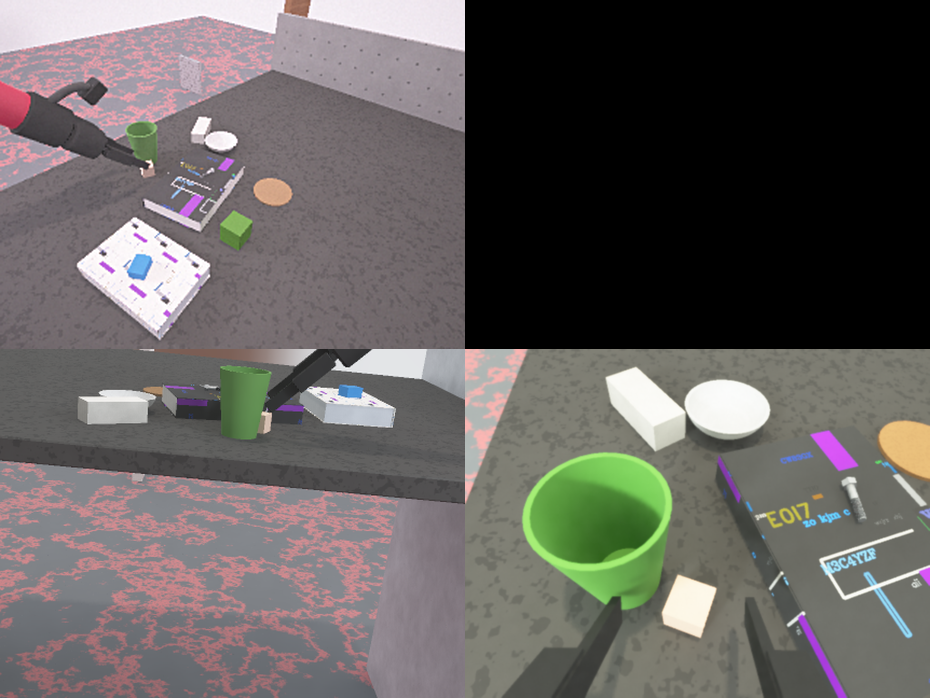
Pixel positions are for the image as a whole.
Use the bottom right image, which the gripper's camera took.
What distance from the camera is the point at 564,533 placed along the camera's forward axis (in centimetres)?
16.9

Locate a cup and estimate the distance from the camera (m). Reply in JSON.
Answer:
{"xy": [602, 524], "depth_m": 0.196}

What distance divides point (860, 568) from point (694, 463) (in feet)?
0.539

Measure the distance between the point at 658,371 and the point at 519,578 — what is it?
0.920 ft

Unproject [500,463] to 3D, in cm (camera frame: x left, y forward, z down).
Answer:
(17.9, 26.8, -5.4)

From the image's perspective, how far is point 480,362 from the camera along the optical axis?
1.906 m

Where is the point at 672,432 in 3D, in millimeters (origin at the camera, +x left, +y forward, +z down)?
(24, 283, -87)

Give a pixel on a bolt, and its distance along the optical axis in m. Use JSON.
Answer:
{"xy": [853, 497], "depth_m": 0.220}

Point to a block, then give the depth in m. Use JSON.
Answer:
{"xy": [647, 408], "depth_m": 0.275}

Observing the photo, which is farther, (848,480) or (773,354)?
(773,354)

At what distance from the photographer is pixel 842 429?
0.273 meters

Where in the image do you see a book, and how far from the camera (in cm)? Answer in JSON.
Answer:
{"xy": [839, 558], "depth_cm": 19.9}

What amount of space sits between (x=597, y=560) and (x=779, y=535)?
13.0 centimetres

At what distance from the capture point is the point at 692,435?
0.302 m

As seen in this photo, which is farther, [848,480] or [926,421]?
[926,421]

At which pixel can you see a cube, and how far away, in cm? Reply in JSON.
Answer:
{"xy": [688, 605], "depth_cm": 18.1}

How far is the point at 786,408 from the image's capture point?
1.098 feet

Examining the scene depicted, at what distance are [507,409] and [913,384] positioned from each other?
48.1cm

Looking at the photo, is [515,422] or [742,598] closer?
[742,598]

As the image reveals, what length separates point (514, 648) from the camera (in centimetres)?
18.7

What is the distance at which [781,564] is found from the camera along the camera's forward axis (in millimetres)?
195

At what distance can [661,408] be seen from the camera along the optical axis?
27.6cm

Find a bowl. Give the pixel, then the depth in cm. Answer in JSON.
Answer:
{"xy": [726, 409], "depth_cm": 32.2}
